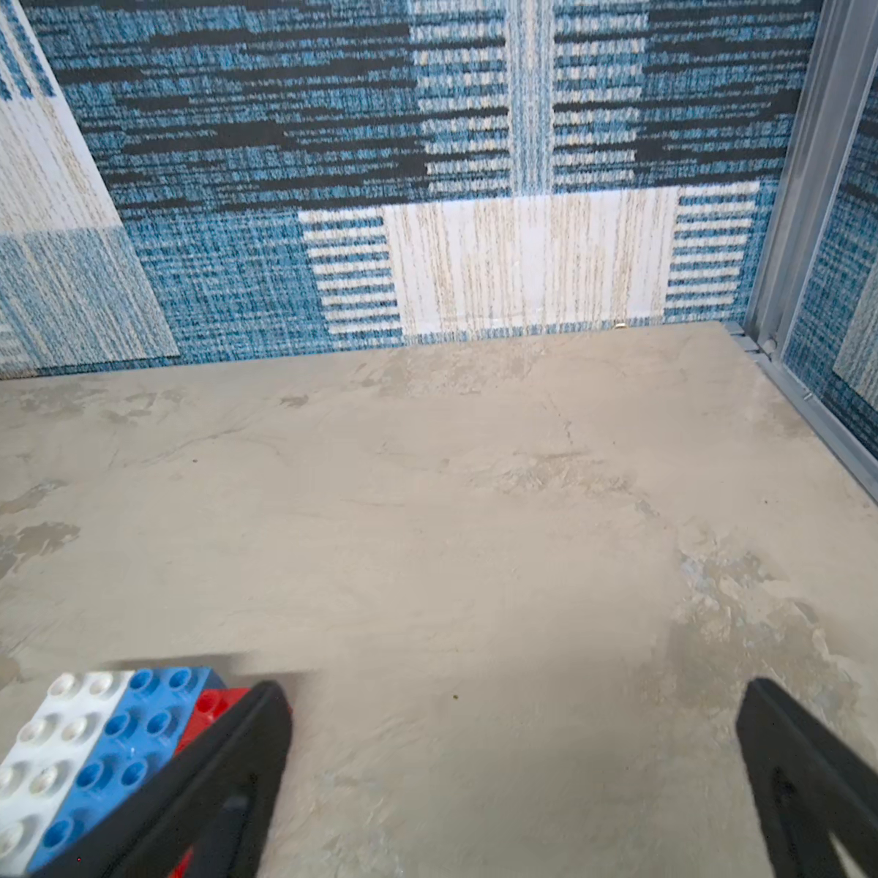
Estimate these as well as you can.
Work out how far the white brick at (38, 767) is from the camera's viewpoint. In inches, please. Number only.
7.4
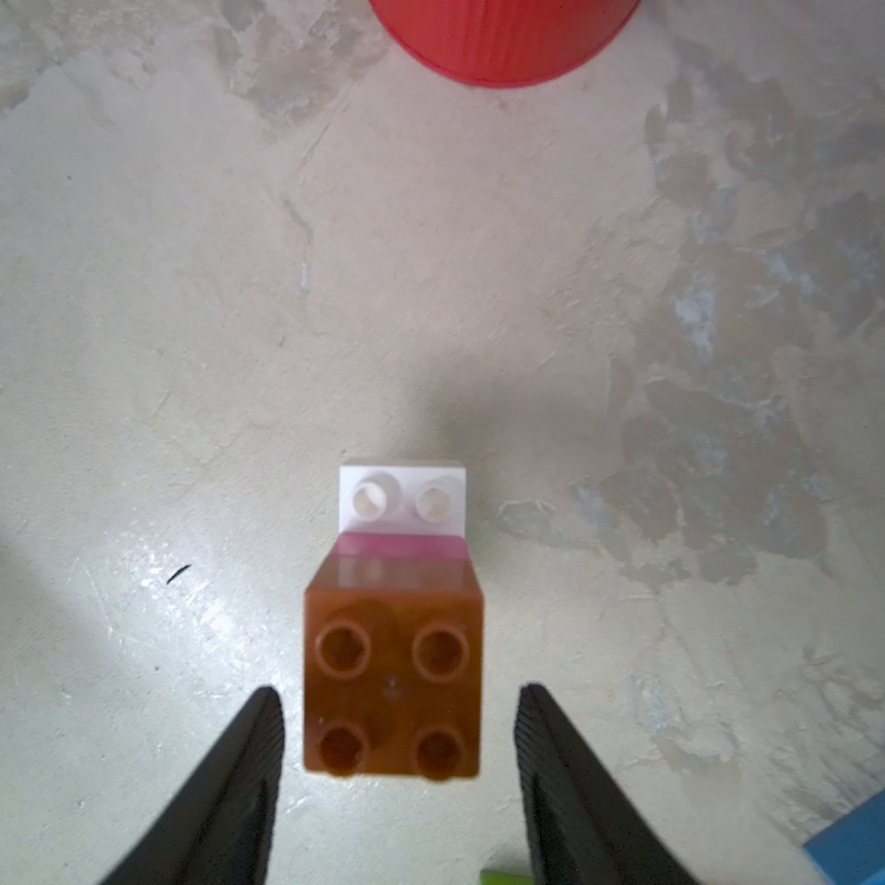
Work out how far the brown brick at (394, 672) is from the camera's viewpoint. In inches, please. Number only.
3.4
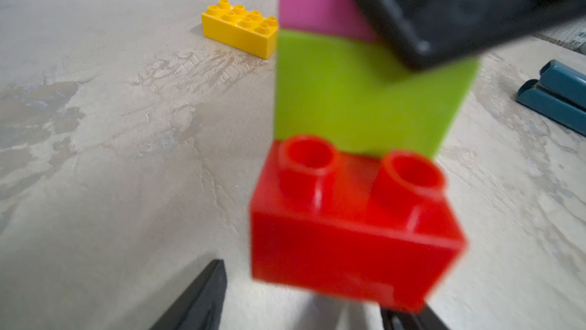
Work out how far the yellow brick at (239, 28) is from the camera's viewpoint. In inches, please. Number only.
7.8
